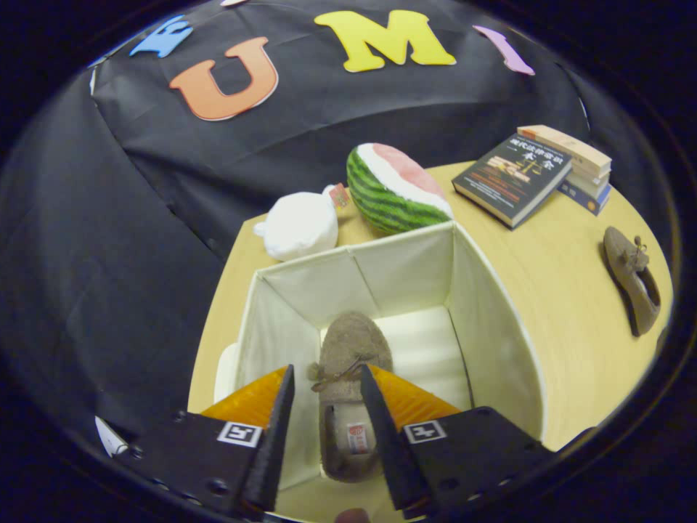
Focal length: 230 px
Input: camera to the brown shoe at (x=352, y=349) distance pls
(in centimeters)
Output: approx. 22.9 cm
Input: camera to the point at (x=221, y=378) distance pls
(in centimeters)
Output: approx. 29.1 cm
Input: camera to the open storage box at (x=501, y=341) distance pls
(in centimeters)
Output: approx. 13.0 cm
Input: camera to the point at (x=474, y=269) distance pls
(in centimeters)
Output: approx. 17.1 cm
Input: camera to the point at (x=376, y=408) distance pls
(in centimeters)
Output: approx. 8.9 cm
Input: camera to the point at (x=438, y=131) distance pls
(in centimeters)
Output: approx. 56.4 cm
